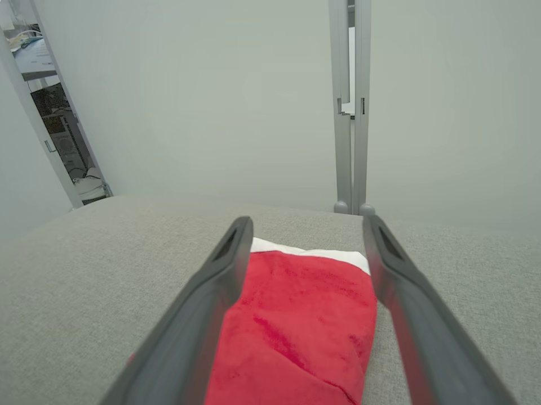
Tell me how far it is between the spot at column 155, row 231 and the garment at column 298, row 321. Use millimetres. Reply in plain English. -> Around 314 mm, point to point.
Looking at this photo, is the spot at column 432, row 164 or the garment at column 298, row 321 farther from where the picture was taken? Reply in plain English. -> The spot at column 432, row 164, it's more distant.
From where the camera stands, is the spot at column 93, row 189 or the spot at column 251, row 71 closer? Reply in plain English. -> The spot at column 251, row 71 is nearer the lens.
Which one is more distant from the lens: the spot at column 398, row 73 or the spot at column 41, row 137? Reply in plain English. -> That would be the spot at column 41, row 137.
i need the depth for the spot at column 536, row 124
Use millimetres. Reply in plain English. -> 462 mm from the camera.
